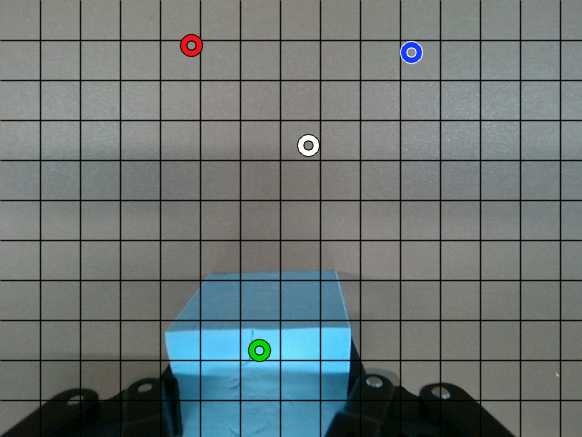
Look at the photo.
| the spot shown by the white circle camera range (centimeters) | 15.6 |
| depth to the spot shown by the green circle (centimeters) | 11.7 |
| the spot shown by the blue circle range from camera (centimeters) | 14.6 |
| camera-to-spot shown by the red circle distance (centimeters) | 15.0 |
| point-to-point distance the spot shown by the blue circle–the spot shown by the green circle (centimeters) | 13.2 |
